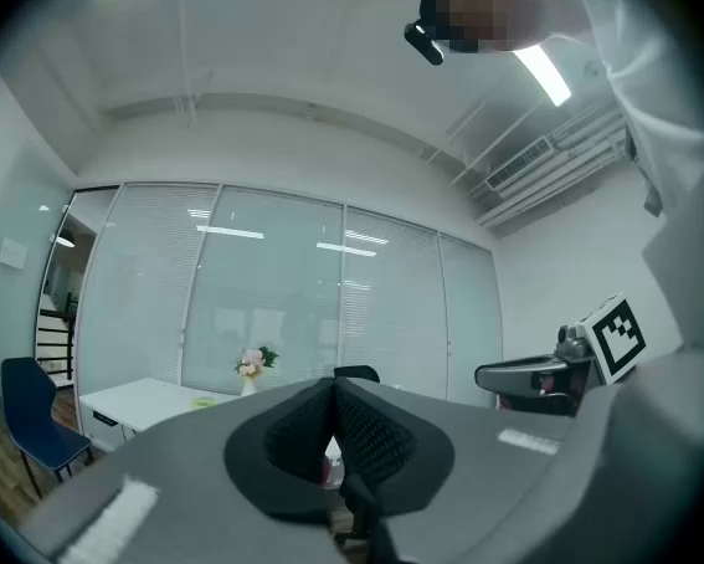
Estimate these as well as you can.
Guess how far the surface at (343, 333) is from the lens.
I'd say 1.34 meters.
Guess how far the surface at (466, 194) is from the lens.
I'd say 2.47 meters.
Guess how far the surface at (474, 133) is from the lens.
I'd say 1.70 meters.
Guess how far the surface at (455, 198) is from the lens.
I'd say 2.31 meters.
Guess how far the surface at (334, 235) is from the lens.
I'd say 1.51 meters.
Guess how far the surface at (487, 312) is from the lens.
I'd say 2.03 meters.
